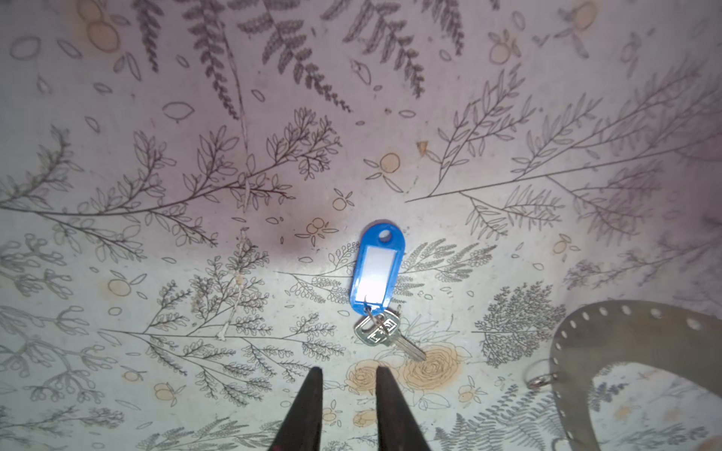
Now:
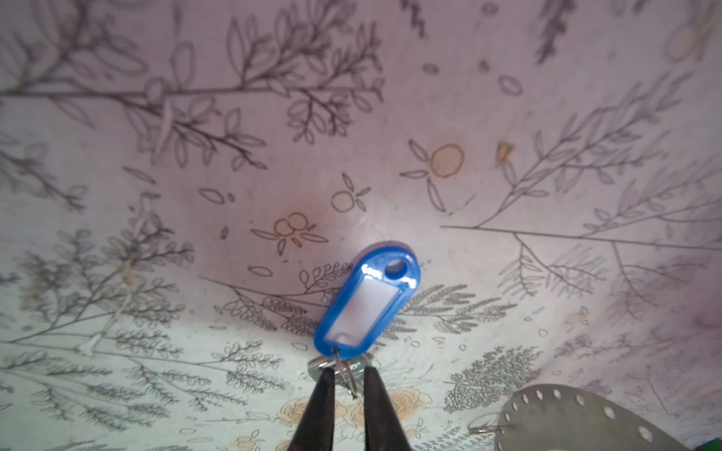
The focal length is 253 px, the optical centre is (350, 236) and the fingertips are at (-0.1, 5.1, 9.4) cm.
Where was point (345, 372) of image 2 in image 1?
[381, 329]
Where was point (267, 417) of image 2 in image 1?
[338, 385]
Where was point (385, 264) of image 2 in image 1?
[378, 236]
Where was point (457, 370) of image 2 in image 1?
[477, 317]
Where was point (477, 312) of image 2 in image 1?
[466, 259]
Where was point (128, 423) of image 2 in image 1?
[247, 398]
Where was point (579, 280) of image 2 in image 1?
[539, 213]
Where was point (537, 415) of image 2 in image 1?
[576, 343]
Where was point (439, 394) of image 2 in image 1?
[474, 346]
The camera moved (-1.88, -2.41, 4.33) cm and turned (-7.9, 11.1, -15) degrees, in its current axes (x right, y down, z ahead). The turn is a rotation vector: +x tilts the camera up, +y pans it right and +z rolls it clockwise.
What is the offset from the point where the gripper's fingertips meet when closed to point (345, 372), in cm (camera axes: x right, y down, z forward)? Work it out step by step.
In image 1: (381, 329)
Lens distortion: small
With the camera's turn undone = (381, 329) rotated by (7.9, -11.1, 15) degrees = (312, 290)
Parallax in y = 290 - 372 = -82 px
Pixels from centre = 290 - 236 = 54 px
Depth = (focal length * move down - pixels from centre * move ahead) / parallax = (253 * (-2.41) - 54 * 4.33) / (-82) = (-609.73 - 233.82) / (-82) = -843.55 / (-82) = 10.3 cm
Right of the camera: about -0.2 cm
Down from the camera: about 5.2 cm
From the fingertips = (right, down, depth) - fingertips = (-0.2, 5.2, 10.3) - (-0.1, 5.1, 9.4) = (-0.1, 0.1, 0.9) cm
If I closed now, would that point be between the fingertips? maybe
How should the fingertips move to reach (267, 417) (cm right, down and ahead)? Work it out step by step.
In image 1: (338, 385)
Lens distortion: small
With the camera's turn undone = (338, 385) rotated by (7.9, -11.1, 15) degrees = (257, 333)
Parallax in y = 333 - 417 = -84 px
Pixels from centre = 333 - 236 = 97 px
Depth = (focal length * move down - pixels from centre * move ahead) / parallax = (253 * (-2.41) - 97 * 4.33) / (-84) = (-609.73 - 420.01) / (-84) = -1029.74 / (-84) = 12.3 cm
Right of the camera: about -4.0 cm
Down from the camera: about 8.2 cm
From the fingertips = (right, down, depth) - fingertips = (-4.0, 8.2, 12.3) - (-0.1, 5.1, 9.4) = (-3.9, 3.1, 2.9) cm
If I closed now, would that point be between the fingertips? no
